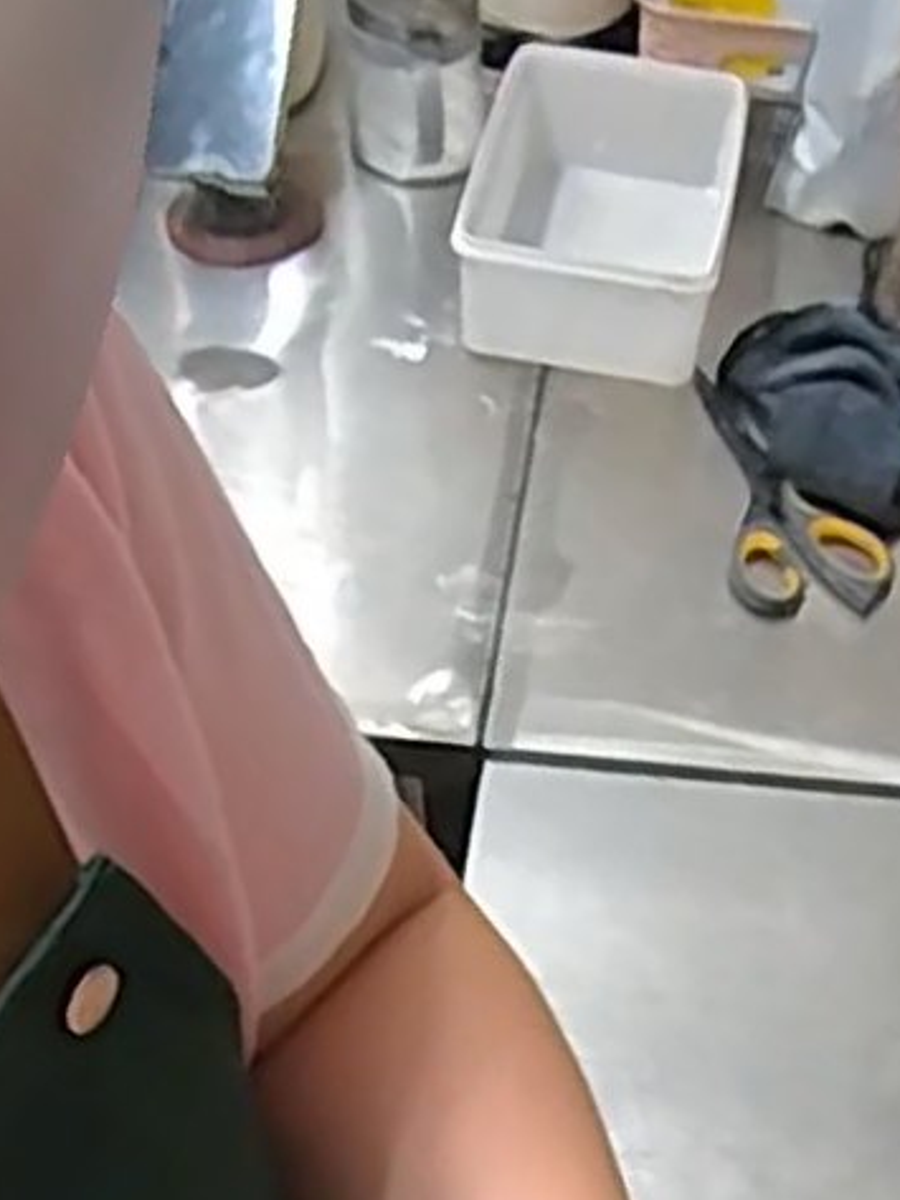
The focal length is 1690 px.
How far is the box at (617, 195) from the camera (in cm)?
101.8
